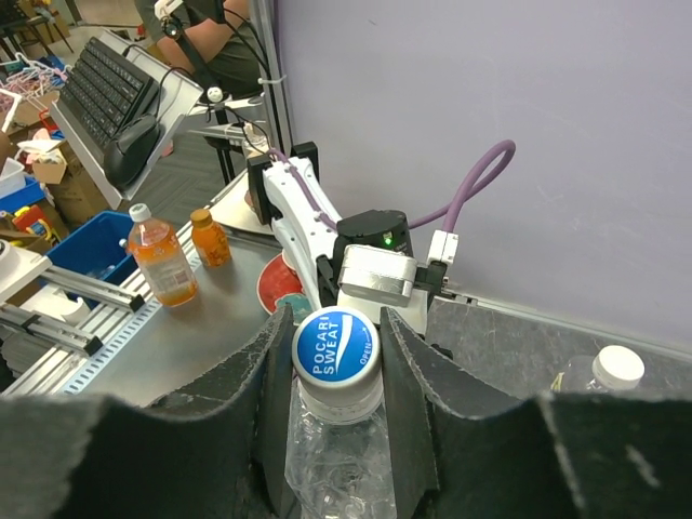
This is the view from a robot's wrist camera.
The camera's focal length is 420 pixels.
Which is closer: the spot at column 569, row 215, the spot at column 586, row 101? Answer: spot at column 586, row 101
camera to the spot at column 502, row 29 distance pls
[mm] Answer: 530
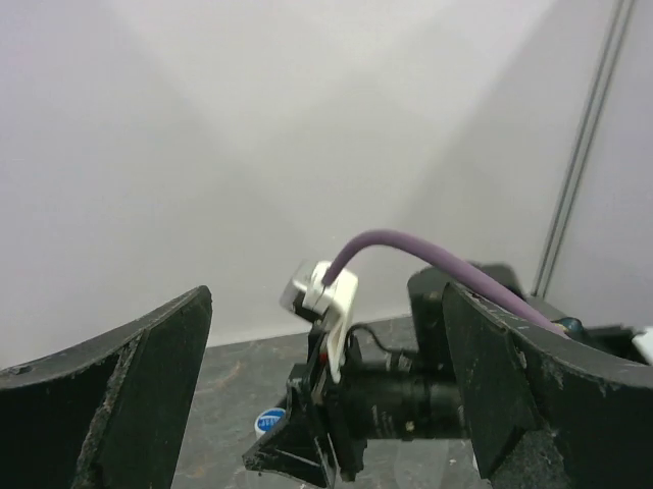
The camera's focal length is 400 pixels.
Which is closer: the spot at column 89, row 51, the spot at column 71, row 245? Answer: spot at column 89, row 51
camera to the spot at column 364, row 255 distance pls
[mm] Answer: 839
